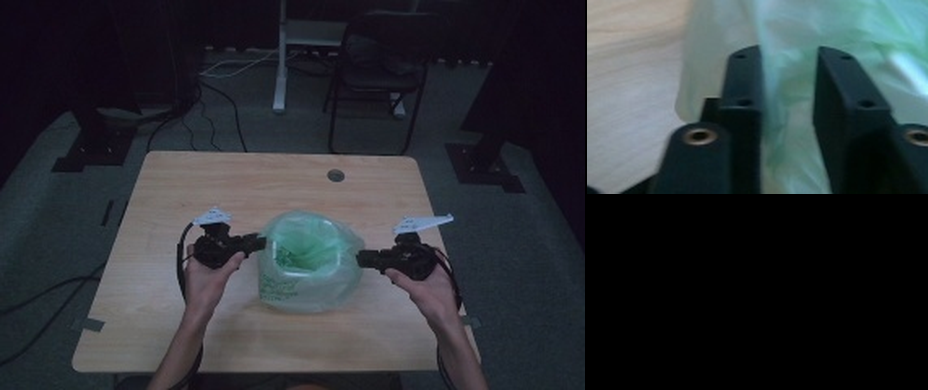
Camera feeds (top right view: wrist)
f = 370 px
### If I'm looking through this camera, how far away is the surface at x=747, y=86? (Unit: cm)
8.8 cm

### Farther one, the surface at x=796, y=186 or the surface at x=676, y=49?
The surface at x=676, y=49

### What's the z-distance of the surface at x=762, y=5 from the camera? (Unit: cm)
13.1 cm

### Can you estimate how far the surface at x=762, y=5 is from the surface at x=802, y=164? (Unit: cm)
5.6 cm

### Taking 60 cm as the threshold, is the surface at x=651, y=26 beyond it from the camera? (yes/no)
No

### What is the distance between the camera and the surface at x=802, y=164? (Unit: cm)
12.5 cm

